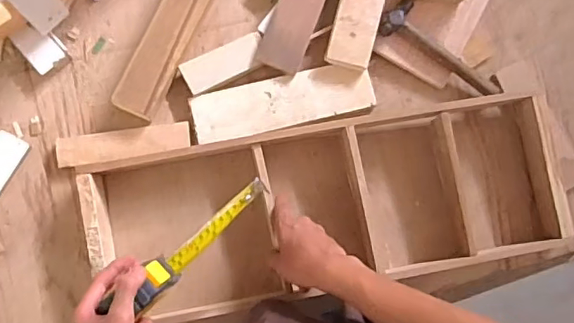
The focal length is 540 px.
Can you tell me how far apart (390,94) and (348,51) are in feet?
0.287

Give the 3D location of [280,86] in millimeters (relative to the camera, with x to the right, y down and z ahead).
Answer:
(-9, -101, 733)

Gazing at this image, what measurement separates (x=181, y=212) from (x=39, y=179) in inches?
7.40

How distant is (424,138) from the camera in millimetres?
738

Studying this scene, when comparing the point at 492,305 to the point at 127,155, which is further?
the point at 492,305

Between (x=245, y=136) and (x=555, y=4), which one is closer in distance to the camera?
(x=245, y=136)

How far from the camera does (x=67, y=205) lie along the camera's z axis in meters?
0.721

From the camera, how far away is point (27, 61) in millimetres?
724

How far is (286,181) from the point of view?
716 mm

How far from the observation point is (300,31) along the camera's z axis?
2.410 feet

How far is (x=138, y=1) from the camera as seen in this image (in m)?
0.758

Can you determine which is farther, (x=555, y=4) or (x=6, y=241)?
(x=555, y=4)

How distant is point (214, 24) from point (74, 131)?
24.0 centimetres

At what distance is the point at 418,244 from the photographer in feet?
2.406

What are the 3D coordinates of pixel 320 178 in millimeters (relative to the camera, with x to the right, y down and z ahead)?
(45, 23, 735)

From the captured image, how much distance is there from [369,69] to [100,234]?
1.368 ft

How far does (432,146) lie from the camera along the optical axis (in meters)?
0.738

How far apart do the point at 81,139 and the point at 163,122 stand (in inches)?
4.27

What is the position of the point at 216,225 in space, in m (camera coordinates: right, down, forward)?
(-0.079, 0.072, 0.606)

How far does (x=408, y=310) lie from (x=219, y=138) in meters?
0.348

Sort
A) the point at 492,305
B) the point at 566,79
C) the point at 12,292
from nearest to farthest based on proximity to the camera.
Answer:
the point at 12,292 < the point at 566,79 < the point at 492,305

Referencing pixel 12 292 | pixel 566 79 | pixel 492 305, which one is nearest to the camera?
pixel 12 292

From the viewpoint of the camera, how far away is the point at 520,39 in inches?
30.72
